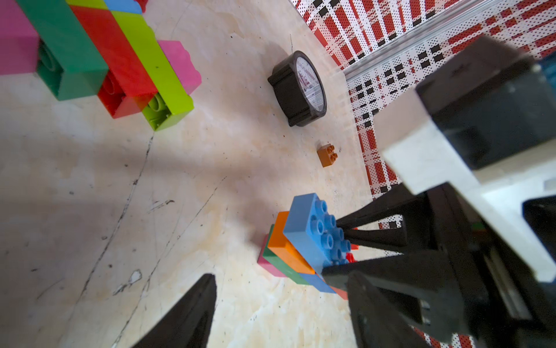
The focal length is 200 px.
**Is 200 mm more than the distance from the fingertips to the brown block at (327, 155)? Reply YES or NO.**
NO

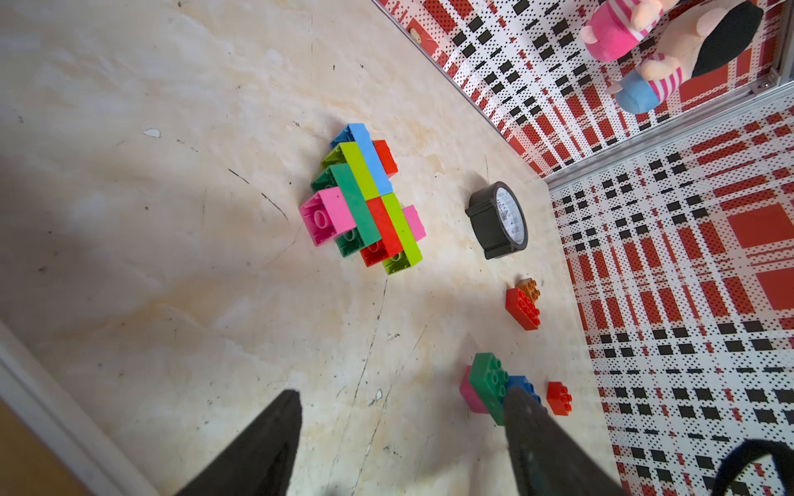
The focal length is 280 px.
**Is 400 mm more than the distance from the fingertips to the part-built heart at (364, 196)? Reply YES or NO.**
YES

